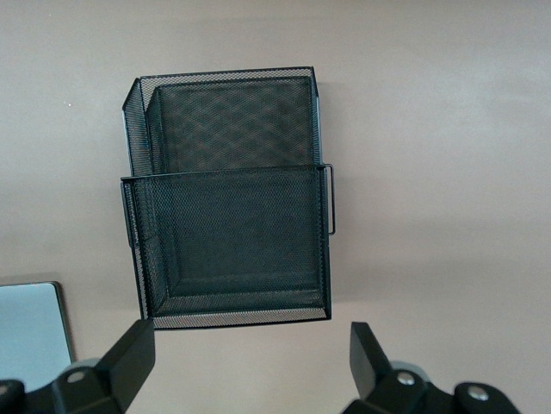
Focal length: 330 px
distance camera the point at (311, 381)
=> About 61.3 cm.
distance camera the point at (302, 248)
=> About 56.7 cm.
distance camera the point at (13, 191)
=> About 55.2 cm.
distance camera the point at (35, 70)
=> About 52.0 cm.
distance camera the point at (17, 338)
=> About 59.1 cm.
distance camera the point at (458, 72)
=> About 52.2 cm.
how far is it the point at (302, 248) to the point at (311, 381)
=> About 25.6 cm.
I'd like to know the distance between the point at (17, 338) and the point at (35, 70).
=> About 46.3 cm.
